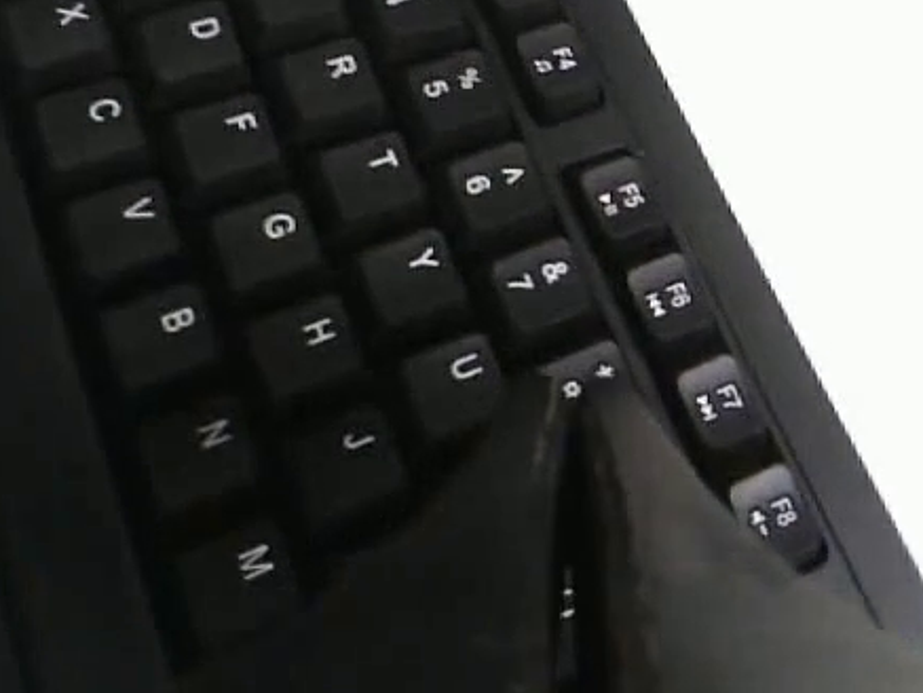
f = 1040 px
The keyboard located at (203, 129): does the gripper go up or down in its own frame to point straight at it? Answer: up
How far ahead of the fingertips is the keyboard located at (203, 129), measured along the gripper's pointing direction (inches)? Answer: 2.5
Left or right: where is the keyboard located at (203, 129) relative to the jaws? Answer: left
